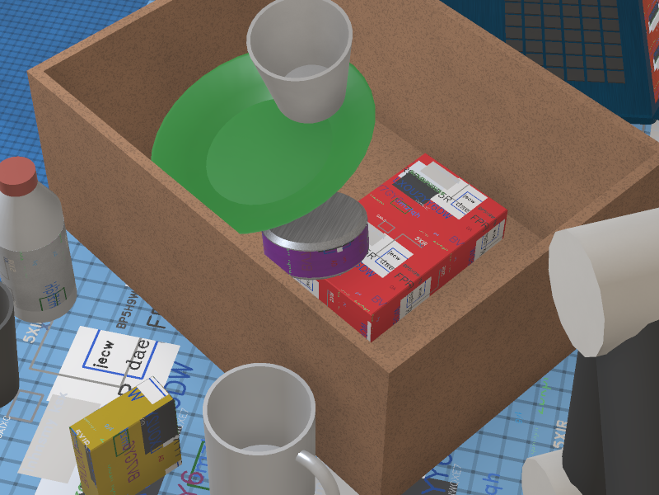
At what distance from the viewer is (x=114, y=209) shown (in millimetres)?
1147

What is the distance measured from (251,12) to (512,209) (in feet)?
0.94

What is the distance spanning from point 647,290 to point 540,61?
2.264 ft

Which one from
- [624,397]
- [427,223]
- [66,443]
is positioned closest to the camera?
[624,397]

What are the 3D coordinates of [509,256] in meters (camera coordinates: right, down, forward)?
(0.153, 0.007, 1.233)

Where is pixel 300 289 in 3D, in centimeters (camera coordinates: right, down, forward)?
(-2.0, 2.9, 98.7)

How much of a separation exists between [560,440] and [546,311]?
0.11m

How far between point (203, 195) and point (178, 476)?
0.24 m

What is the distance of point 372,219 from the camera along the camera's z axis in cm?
121.0

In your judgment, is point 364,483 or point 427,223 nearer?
point 364,483

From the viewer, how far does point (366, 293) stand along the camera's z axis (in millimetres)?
1156

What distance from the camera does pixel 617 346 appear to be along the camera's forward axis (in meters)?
0.74

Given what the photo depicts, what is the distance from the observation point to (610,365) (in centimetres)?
74.3

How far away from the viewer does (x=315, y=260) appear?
3.699 ft

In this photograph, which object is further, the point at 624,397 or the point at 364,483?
the point at 364,483

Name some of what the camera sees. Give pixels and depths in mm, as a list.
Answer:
- plate (260, 148): 1203 mm
- can (320, 240): 1126 mm

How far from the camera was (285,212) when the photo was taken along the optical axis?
3.744ft

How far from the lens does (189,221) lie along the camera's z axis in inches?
41.41
